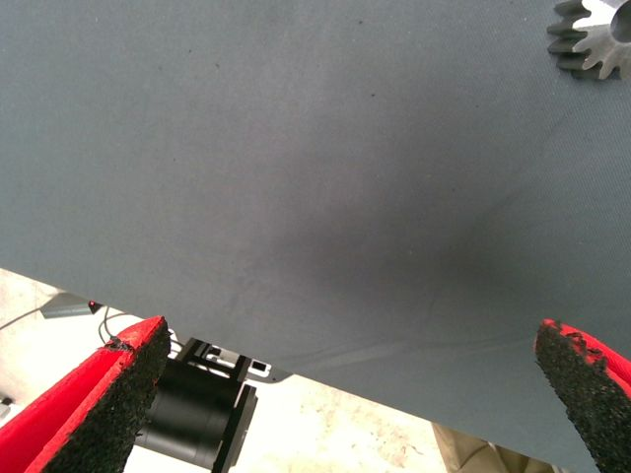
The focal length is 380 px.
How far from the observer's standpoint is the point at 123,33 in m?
0.179

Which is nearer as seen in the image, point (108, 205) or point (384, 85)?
point (384, 85)

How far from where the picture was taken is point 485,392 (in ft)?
0.861

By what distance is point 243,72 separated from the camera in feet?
0.600

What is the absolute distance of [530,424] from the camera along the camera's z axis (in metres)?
0.271

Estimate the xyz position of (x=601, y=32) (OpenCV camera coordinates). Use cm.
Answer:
(11.1, -7.9, 14.9)

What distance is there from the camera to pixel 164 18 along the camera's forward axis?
0.576 feet

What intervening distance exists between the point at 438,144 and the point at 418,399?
18.5 cm

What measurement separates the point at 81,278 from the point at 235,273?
0.107 meters

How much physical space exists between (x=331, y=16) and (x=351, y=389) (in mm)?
238

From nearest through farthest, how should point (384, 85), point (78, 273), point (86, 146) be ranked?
1. point (384, 85)
2. point (86, 146)
3. point (78, 273)

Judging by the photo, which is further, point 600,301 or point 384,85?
point 600,301

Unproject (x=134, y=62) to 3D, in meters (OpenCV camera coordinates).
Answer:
(-0.092, -0.083, 0.185)

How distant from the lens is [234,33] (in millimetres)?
176

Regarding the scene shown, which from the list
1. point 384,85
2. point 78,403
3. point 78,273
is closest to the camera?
point 78,403

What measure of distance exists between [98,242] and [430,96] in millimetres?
212

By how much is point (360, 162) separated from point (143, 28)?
12.3 cm

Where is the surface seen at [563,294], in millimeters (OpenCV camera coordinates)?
(142, 37, 220)

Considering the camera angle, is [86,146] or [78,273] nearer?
[86,146]

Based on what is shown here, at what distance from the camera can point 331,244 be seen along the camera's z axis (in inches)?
8.73

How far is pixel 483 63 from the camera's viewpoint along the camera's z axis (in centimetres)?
17.3

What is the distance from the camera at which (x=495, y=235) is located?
20.8cm

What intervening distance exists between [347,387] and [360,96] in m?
0.202
